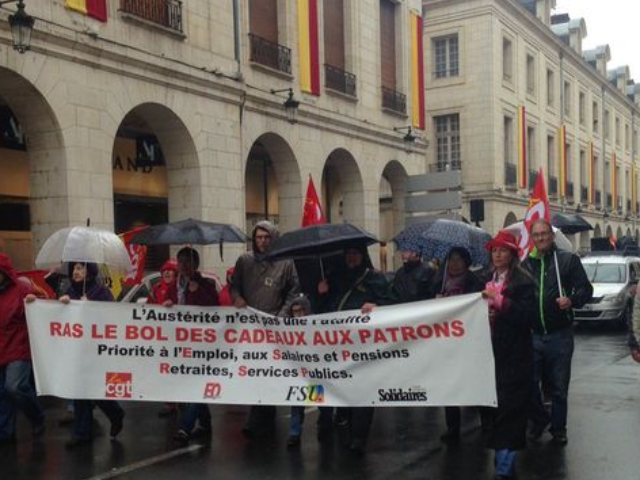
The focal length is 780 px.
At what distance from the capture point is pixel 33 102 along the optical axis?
498 inches

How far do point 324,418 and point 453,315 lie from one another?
1864 millimetres

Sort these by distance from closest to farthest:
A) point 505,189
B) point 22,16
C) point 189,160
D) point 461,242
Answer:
point 461,242 → point 22,16 → point 189,160 → point 505,189

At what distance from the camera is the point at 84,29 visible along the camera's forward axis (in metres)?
13.2

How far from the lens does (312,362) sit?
21.2ft

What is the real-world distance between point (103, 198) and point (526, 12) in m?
25.5

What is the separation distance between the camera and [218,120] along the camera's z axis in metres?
16.2

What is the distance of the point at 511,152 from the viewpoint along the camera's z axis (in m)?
33.0

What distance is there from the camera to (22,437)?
7385mm

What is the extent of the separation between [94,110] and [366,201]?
9342 millimetres

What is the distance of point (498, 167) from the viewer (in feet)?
102

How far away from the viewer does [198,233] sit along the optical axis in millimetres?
9145

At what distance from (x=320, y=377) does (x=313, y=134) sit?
1320cm

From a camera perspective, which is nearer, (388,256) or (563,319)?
(563,319)

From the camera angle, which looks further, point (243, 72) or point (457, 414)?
point (243, 72)

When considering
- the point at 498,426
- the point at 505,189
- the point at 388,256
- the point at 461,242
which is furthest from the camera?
the point at 505,189

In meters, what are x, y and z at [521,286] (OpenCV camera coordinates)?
(1.42, 0.33, 5.48)

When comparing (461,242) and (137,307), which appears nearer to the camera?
(137,307)

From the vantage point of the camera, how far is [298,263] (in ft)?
24.6

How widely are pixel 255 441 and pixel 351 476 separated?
4.73ft

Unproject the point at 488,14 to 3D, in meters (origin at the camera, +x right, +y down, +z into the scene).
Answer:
(6.65, -8.90, 30.72)

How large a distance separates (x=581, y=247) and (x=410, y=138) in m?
23.1

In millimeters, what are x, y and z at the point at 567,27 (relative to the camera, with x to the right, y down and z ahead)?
(13901, -11920, 43677)
